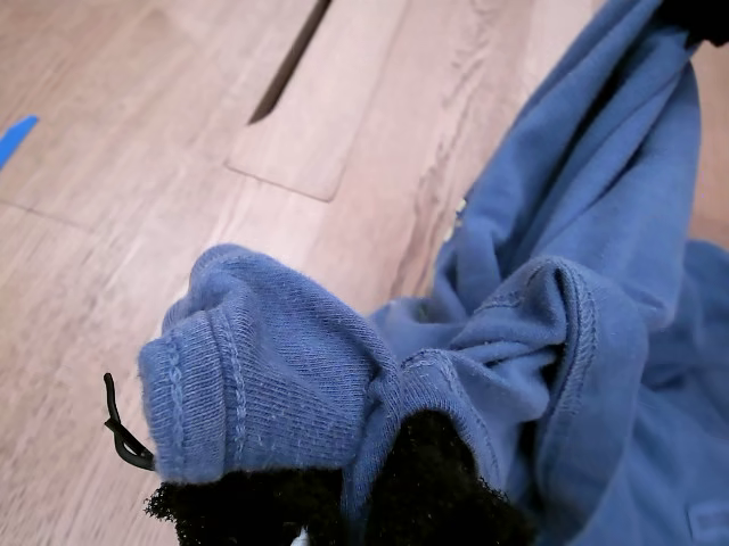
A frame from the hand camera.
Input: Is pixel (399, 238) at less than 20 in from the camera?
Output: Yep
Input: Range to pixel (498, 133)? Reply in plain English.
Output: Pixel (498, 133) lies at roughly 35.3 cm from the camera.
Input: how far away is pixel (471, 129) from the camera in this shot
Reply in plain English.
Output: From the viewpoint of this photo, pixel (471, 129) is 35.2 cm away.
